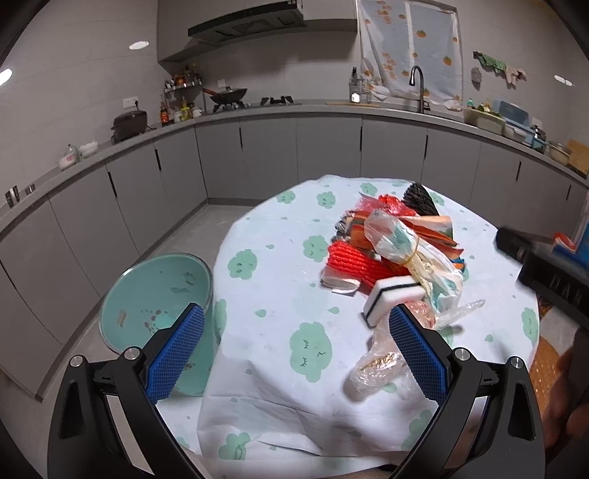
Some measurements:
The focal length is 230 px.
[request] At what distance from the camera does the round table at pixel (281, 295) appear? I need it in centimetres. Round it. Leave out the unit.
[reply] 28
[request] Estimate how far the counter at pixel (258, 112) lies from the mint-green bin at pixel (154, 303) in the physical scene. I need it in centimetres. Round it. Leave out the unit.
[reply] 138
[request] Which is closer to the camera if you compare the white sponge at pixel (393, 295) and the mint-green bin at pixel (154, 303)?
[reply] white sponge
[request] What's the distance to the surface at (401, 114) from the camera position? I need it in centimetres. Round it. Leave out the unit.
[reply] 115
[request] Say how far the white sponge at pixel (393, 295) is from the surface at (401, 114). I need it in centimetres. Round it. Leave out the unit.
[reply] 136
